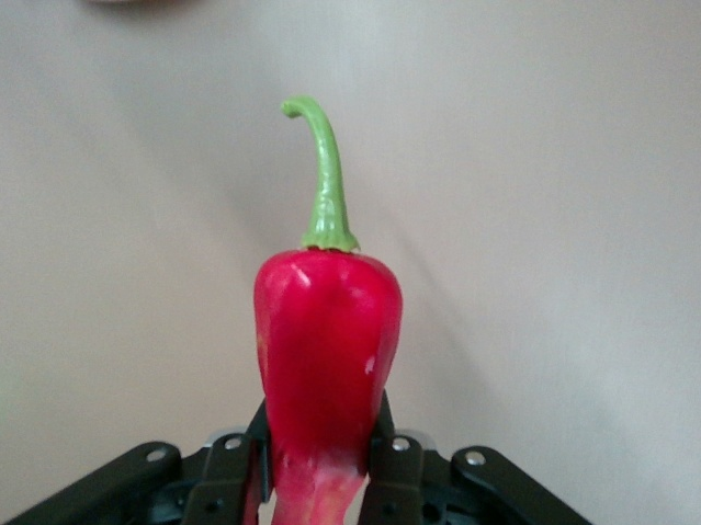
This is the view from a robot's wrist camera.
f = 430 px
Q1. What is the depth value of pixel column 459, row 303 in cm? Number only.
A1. 29.7

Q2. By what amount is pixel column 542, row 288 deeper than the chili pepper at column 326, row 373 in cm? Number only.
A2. 17.2

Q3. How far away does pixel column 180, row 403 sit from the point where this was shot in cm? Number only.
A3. 35.1

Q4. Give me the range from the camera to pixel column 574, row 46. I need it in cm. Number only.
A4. 26.2

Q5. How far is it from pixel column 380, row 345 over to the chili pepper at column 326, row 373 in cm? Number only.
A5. 1.6

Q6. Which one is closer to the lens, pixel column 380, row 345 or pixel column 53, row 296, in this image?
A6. pixel column 380, row 345

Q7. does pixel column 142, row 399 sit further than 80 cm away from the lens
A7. no

